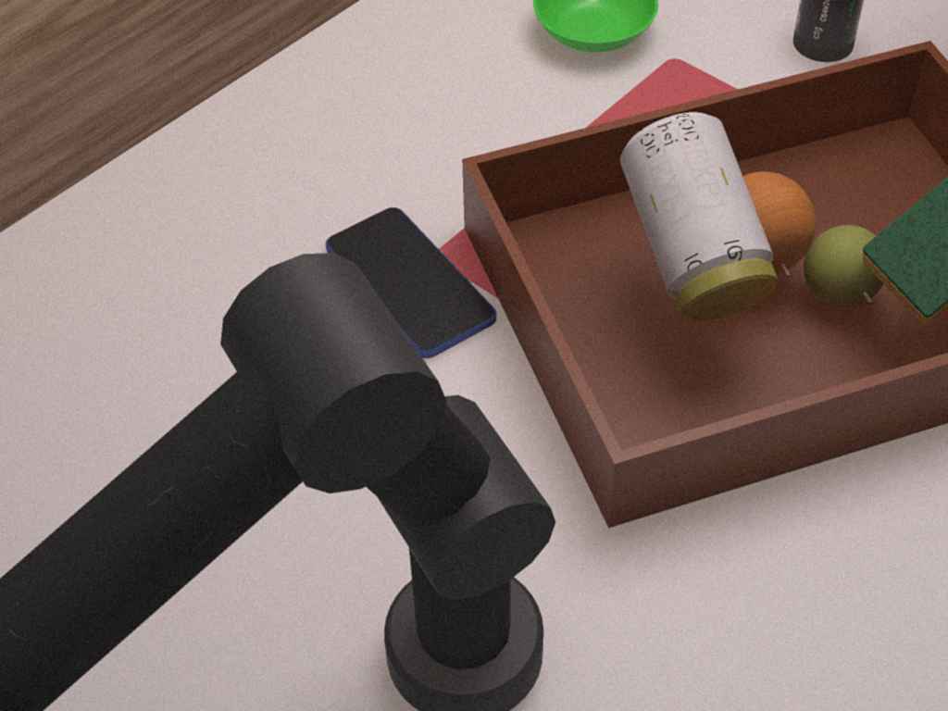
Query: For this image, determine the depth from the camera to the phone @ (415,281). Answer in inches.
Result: 46.0
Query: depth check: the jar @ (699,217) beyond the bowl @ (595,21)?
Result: no
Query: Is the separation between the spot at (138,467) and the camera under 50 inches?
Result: yes
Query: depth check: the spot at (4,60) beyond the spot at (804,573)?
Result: yes
